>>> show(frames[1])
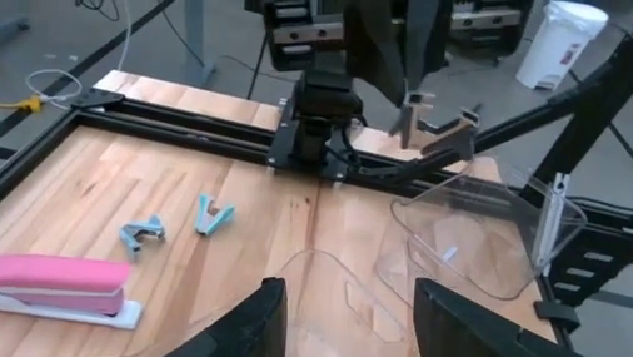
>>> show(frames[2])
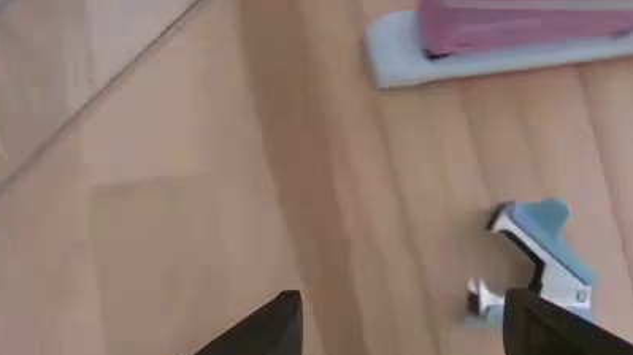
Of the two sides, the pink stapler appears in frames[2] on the right.
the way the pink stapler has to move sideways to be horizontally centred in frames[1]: right.
